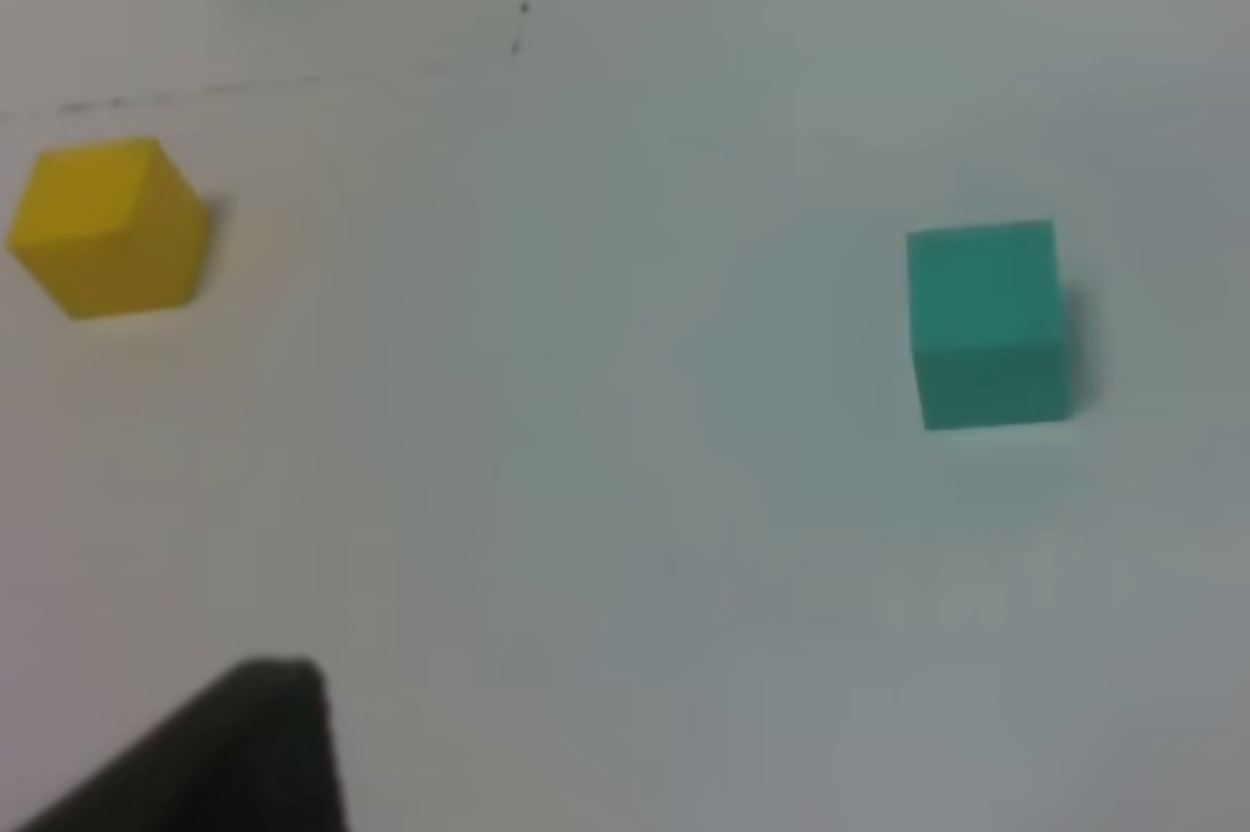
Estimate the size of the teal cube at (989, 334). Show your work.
Actual size ≈ 5.4 cm
Edge pixels: (980, 228), (997, 423)
Apparent size = √((997 − 980)² + (423 − 228)²) = 196 px
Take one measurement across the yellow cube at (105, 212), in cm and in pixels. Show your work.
Actual size ≈ 5.4 cm
Edge pixels: (96, 144), (120, 313)
Apparent size = √((120 − 96)² + (313 − 144)²) = 171 px
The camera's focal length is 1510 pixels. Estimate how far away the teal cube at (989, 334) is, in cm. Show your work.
Depth = focal length × actual size / apparent size = 1510 × 5.4 / 196 = 41.6 cm
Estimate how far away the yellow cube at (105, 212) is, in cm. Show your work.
Depth = focal length × actual size / apparent size = 1510 × 5.4 / 171 = 47.7 cm
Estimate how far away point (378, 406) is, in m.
0.452
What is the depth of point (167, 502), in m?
0.440
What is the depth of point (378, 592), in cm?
41.2
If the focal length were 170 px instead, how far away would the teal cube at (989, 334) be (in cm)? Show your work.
Depth = focal length × actual size / apparent size = 170 × 5.4 / 196 = 4.7 cm
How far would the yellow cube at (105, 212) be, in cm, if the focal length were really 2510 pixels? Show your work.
Depth = focal length × actual size / apparent size = 2510 × 5.4 / 171 = 79.3 cm
